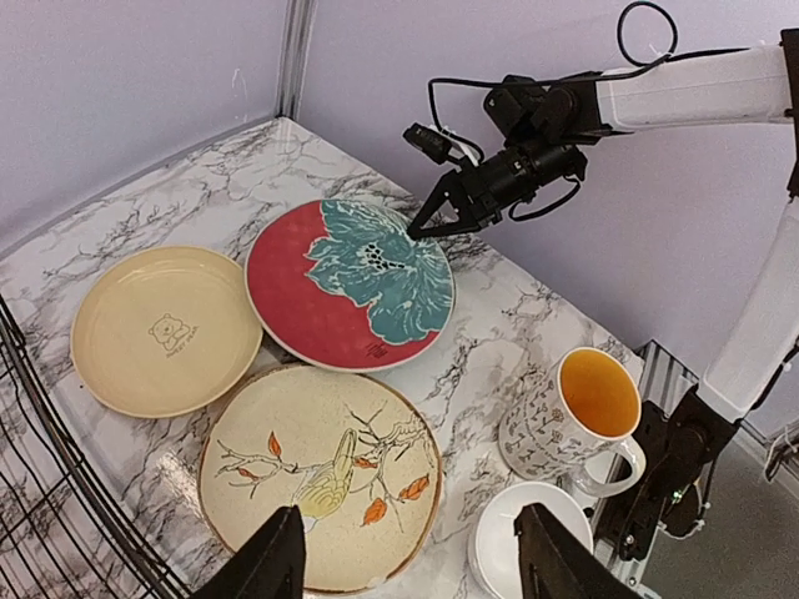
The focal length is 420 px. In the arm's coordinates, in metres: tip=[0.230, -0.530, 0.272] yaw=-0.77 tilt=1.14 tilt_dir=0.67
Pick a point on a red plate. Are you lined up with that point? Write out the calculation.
Red plate: pixel (356, 296)
Spot straight below the gripper: (331, 577)
Error right in the picture ≈ 0.005 m
Error up in the picture ≈ 0.268 m
Picture right, in the arm's axes = (cos(yaw), sin(yaw)) = (cos(-0.77), sin(-0.77)) = (0.718, -0.696)
Picture up, in the arm's axes = (-sin(yaw), cos(yaw)) = (0.696, 0.718)
Move = error right * picture right + error up * picture up = 0.005 * (0.718, -0.696) + 0.268 * (0.696, 0.718) = (0.190, 0.189) m
New position = tip + move = (0.230, -0.530) + (0.190, 0.189) = (0.420, -0.341) m
Distance to move = sqrt(0.190^2 + 0.189^2) = 0.268 m
Lined up (within 0.02 m)? 0.268 >= 0.02, so no
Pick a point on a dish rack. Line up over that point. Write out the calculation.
Dish rack: pixel (115, 564)
Spot straight below the gripper: (331, 577)
Error right in the picture ≈ -0.175 m
Error up in the picture ≈ -0.021 m (measured in the arm's xy plane; from this camera angle, the point appears above the landing spot)
Picture right, in the arm's axes = (cos(yaw), sin(yaw)) = (cos(-0.77), sin(-0.77)) = (0.718, -0.696)
Picture up, in the arm's axes = (-sin(yaw), cos(yaw)) = (0.696, 0.718)
Move = error right * picture right + error up * picture up = -0.175 * (0.718, -0.696) + (-0.021) * (0.696, 0.718) = (-0.140, 0.107) m
New position = tip + move = (0.230, -0.530) + (-0.140, 0.107) = (0.090, -0.423) m
Distance to move = sqrt((-0.140)^2 + 0.107^2) = 0.176 m
Lined up before moving (within 0.02 m)? 0.176 >= 0.02, so no
